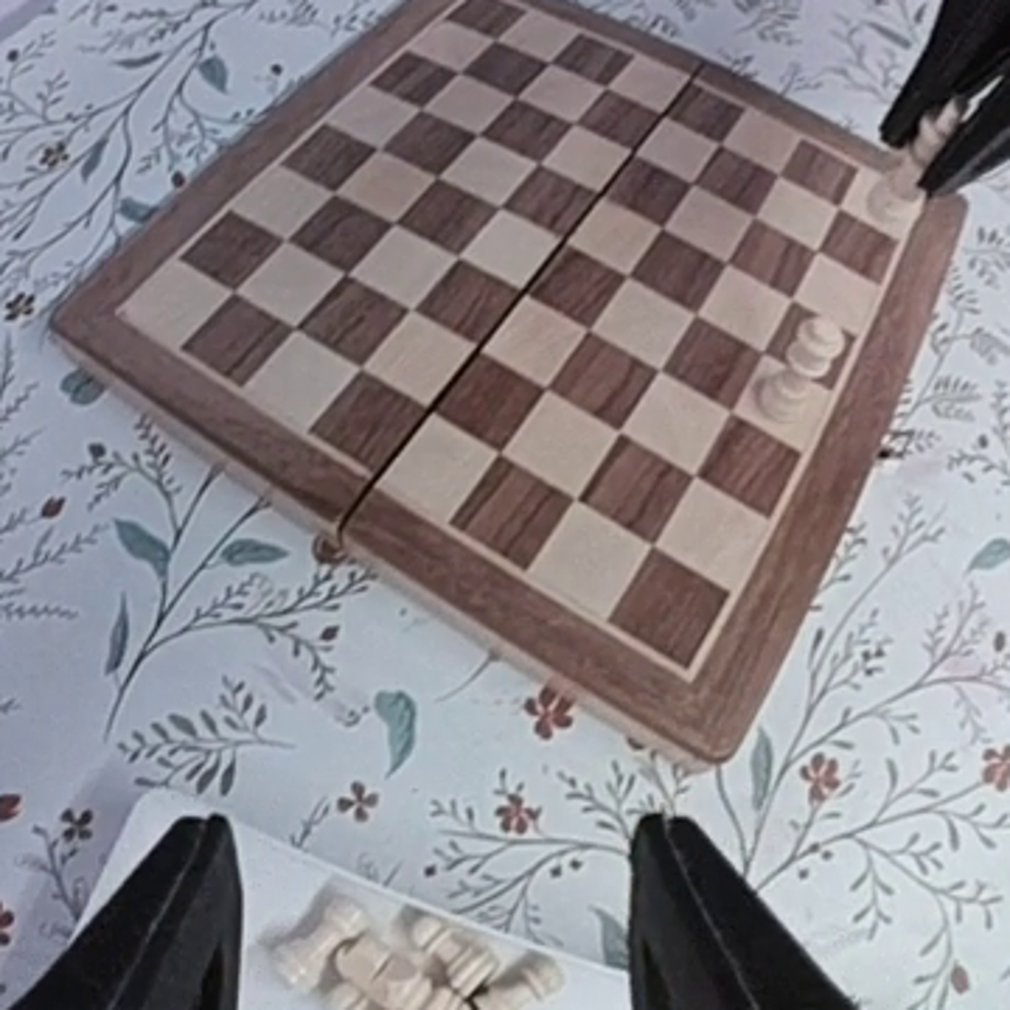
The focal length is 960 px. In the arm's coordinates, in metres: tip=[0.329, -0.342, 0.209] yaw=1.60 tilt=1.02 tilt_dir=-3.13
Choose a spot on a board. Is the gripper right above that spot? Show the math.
Board: pixel (486, 298)
Spot straight below the gripper: (421, 904)
Gap right in the image ≈ 0.022 m
Gap up in the image ≈ 0.208 m
Image right, in the arm's axes = (cos(yaw), sin(yaw)) = (cos(1.60), sin(1.60)) = (-0.029, 1.000)
Image up, in the arm's axes = (-sin(yaw), cos(yaw)) = (-1.000, -0.029)
Move = gap right · image right + gap up · image up = 0.022 · (-0.029, 1.000) + 0.208 · (-1.000, -0.029) = (-0.209, 0.016) m
Goal = tip + move = (0.329, -0.342) + (-0.209, 0.016) = (0.120, -0.326) m
Distance to move = √((-0.209)² + 0.016²) = 0.210 m
Lined up (within 0.02 m)? 0.210 ≥ 0.02, so no
